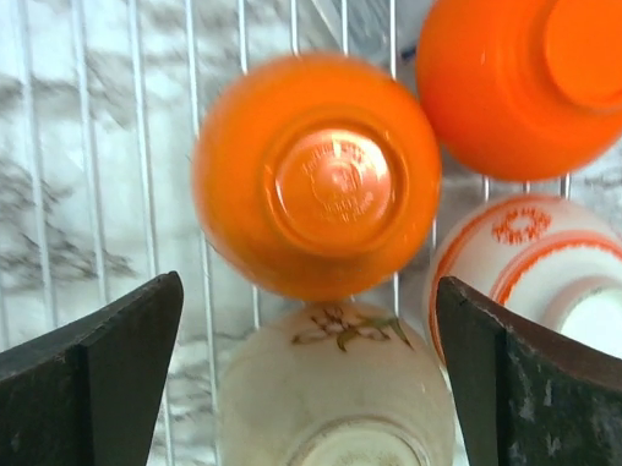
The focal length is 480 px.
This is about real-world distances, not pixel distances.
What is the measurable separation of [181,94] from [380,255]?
149 mm

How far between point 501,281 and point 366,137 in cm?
8.9

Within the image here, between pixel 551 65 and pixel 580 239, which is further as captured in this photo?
pixel 580 239

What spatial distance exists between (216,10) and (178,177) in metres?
0.093

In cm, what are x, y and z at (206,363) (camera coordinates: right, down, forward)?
(-6.1, 7.6, 28.3)

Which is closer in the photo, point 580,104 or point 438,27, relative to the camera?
point 580,104

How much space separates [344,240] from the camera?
0.179m

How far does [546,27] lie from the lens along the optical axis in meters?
0.175

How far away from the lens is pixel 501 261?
20.8cm

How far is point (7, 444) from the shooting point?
72mm

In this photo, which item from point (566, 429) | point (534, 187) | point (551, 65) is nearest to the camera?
point (566, 429)

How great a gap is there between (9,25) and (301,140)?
18.3cm

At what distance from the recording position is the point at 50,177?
25.7 cm

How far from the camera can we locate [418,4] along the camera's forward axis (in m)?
0.266

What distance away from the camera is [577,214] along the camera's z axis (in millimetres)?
214

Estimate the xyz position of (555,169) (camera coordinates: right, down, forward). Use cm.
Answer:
(10.6, -2.8, 20.4)

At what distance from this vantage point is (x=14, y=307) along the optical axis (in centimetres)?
26.3

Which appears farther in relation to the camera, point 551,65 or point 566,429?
point 551,65

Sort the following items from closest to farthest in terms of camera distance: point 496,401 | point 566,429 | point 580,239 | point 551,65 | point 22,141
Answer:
point 566,429
point 496,401
point 551,65
point 580,239
point 22,141

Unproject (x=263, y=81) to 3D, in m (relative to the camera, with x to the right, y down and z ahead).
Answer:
(-0.018, -0.058, 0.183)

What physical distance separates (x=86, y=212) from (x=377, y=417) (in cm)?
18.6

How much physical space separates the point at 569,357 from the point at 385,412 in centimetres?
11.6

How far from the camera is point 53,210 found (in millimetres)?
260
